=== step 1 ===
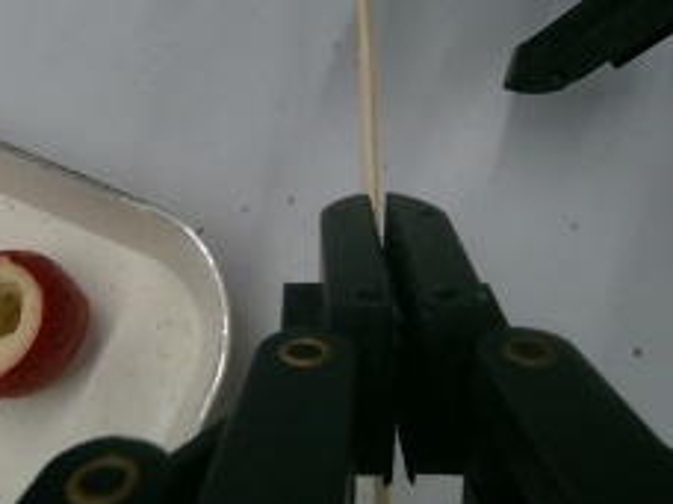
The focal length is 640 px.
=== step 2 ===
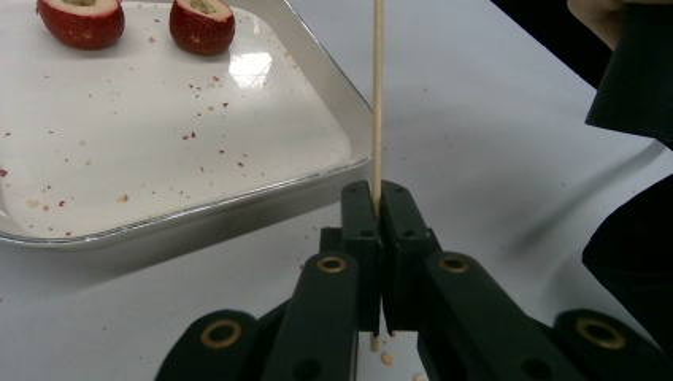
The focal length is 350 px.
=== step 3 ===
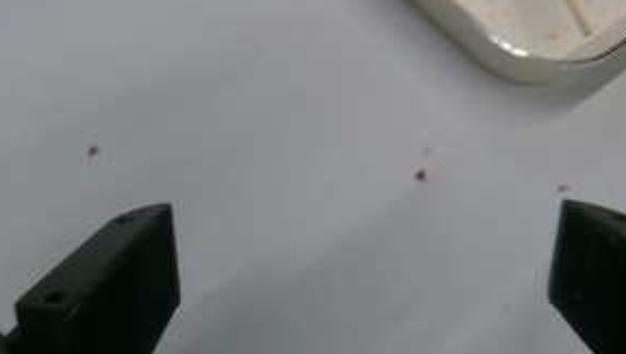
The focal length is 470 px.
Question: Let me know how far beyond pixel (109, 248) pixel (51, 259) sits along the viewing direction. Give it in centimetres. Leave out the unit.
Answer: 5

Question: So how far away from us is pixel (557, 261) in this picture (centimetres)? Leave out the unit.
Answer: 10

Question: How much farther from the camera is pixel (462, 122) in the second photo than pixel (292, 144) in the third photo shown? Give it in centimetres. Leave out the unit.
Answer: 8

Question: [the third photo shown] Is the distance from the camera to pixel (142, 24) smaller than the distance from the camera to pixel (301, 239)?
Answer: No

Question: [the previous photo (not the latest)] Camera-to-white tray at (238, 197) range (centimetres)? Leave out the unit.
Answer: 12

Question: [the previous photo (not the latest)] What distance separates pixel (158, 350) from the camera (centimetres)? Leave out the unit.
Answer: 10

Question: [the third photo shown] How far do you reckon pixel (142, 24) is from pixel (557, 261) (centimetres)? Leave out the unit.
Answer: 15

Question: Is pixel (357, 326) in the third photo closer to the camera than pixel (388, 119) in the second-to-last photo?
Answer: Yes

